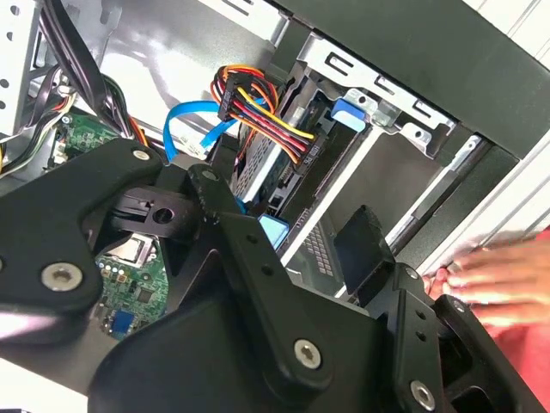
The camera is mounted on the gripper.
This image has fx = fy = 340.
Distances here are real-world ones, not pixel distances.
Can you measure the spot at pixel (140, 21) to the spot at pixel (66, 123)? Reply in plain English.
It comes to 10.9 centimetres.

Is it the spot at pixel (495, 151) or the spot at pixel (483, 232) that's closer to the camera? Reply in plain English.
The spot at pixel (495, 151), by the look of it.

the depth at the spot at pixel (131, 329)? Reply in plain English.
Depth: 42.9 centimetres.

